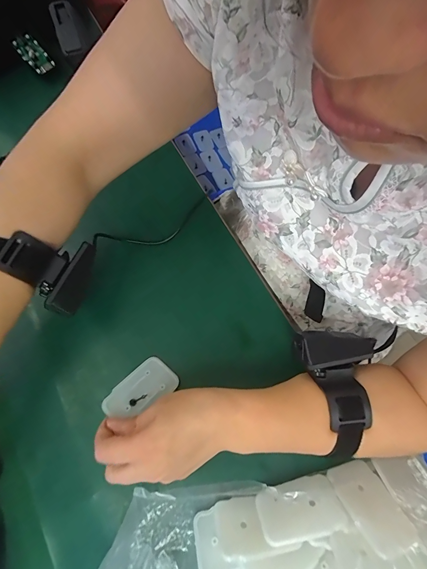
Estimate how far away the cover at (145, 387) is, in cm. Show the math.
Opposite edges: (108, 417), (168, 366)
Actual span ≈ 7.8 cm
Apparent span = sqrt((168 - 108)^2 + (417 - 366)^2) = 79 px
Focal length ≈ 300 px
Depth = focal length * actual span / apparent span = 300 * 7.8 / 79 = 29.6 cm
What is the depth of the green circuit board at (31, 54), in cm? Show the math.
Opposite edges: (18, 36), (48, 72)
Actual span ≈ 7.2 cm
Apparent span = sqrt((48 - 18)^2 + (72 - 36)^2) = 47 px
Depth = focal length * actual span / apparent span = 300 * 7.2 / 47 = 46.0 cm
